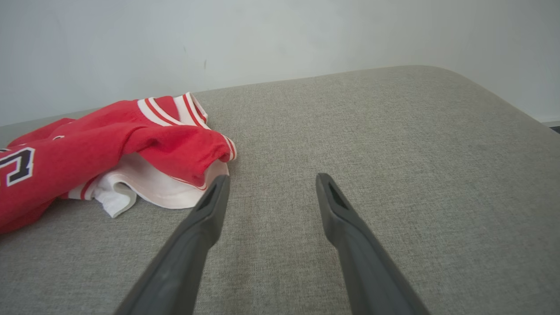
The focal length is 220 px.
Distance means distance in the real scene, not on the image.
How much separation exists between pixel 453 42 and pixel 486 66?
0.116 meters

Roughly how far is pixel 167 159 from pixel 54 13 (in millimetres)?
505

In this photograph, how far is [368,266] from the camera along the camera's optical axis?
65mm

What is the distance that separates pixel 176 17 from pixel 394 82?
1.343 ft

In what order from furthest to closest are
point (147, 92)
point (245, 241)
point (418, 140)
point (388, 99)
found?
1. point (147, 92)
2. point (388, 99)
3. point (418, 140)
4. point (245, 241)

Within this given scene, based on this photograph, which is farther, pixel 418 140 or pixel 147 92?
pixel 147 92

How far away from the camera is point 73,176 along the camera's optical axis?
0.149 metres

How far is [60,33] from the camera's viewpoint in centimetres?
40.6

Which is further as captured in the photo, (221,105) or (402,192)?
(221,105)

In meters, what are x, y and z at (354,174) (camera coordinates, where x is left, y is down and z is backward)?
(-0.059, 0.013, -0.174)

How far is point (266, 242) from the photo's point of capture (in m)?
0.141

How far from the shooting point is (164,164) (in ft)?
0.481

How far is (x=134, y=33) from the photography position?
421 millimetres

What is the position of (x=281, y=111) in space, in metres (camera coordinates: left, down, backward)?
(-0.002, -0.054, -0.255)

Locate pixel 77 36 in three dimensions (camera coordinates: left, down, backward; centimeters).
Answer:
(40.2, -24.1, -41.4)

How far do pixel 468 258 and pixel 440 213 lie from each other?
0.100 ft

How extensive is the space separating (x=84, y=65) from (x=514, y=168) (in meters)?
0.701

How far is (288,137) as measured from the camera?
214mm

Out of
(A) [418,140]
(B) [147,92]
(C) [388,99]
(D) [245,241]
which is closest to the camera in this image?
(D) [245,241]

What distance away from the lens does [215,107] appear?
282mm

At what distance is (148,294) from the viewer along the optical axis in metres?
0.054

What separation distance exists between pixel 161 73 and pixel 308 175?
0.460 meters

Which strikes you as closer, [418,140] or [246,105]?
[418,140]
